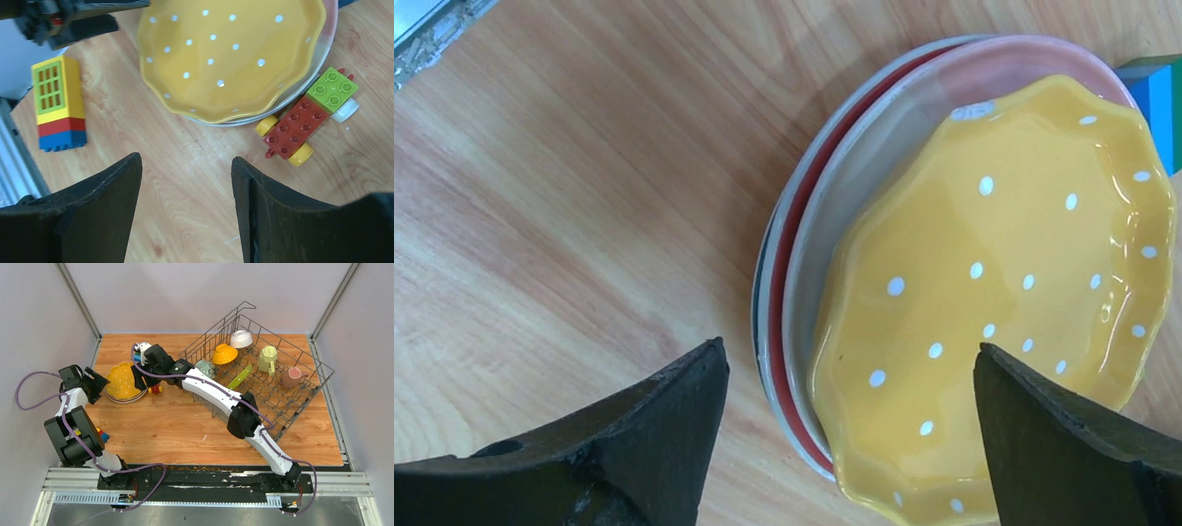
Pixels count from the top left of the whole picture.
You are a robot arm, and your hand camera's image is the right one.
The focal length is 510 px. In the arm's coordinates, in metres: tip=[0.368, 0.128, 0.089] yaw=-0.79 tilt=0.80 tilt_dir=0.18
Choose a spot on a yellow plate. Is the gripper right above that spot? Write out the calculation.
Yellow plate: at (1007, 284)
Where the gripper would land: (806, 318)
Gap right in the picture ~ 0.093 m
Gap up in the picture ~ 0.003 m
Picture right, in the arm's axes = (cos(yaw), sin(yaw)) = (cos(-0.79), sin(-0.79)) = (0.704, -0.710)
Picture up, in the arm's axes = (-sin(yaw), cos(yaw)) = (0.710, 0.704)
Move = gap right * picture right + gap up * picture up = 0.093 * (0.704, -0.710) + 0.003 * (0.710, 0.704) = (0.068, -0.064) m
Goal = tip + move = (0.368, 0.128) + (0.068, -0.064) = (0.436, 0.064) m
Distance to move = sqrt(0.068**2 + (-0.064)**2) = 0.093 m
Lined up (within 0.02 m)? 0.093 >= 0.02, so no
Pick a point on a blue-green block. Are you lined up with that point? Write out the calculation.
Blue-green block: at (1167, 101)
Where the gripper would land: (806, 318)
Gap right in the picture ~ 0.222 m
Gap up in the picture ~ 0.087 m
Picture right, in the arm's axes = (cos(yaw), sin(yaw)) = (cos(-0.79), sin(-0.79)) = (0.704, -0.710)
Picture up, in the arm's axes = (-sin(yaw), cos(yaw)) = (0.710, 0.704)
Move = gap right * picture right + gap up * picture up = 0.222 * (0.704, -0.710) + 0.087 * (0.710, 0.704) = (0.218, -0.096) m
Goal = tip + move = (0.368, 0.128) + (0.218, -0.096) = (0.586, 0.032) m
Distance to move = sqrt(0.218**2 + (-0.096)**2) = 0.238 m
Lined up (within 0.02 m)? 0.238 >= 0.02, so no
